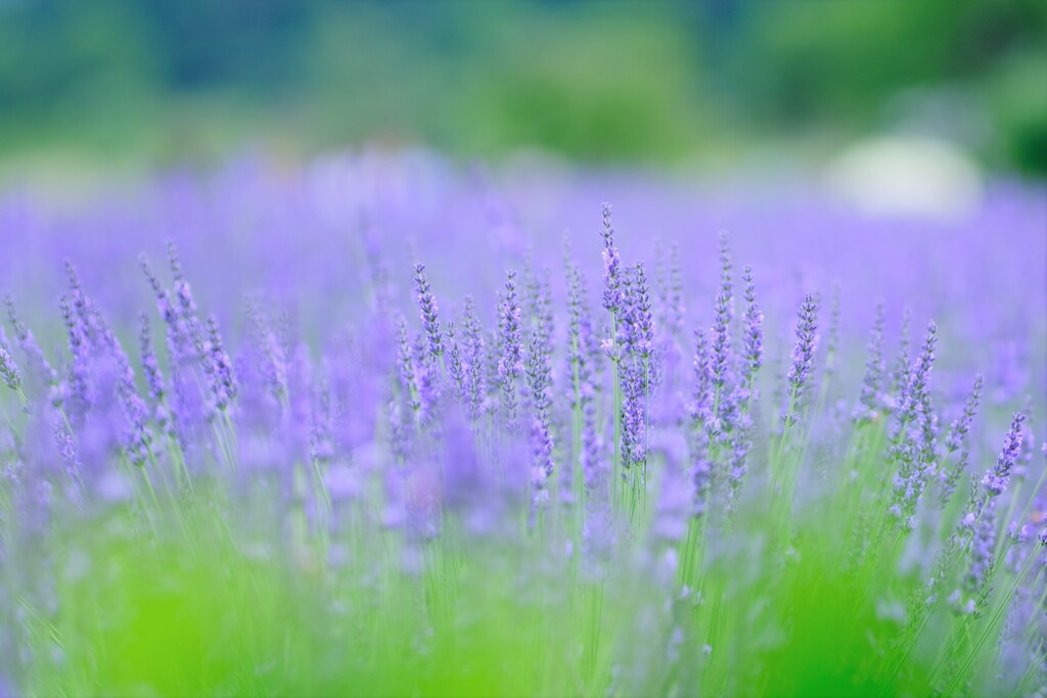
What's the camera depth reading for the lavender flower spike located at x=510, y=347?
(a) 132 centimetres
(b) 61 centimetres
b
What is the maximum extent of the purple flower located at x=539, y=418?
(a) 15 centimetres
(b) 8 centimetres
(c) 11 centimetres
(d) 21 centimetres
b
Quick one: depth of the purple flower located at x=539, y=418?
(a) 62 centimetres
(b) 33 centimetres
a
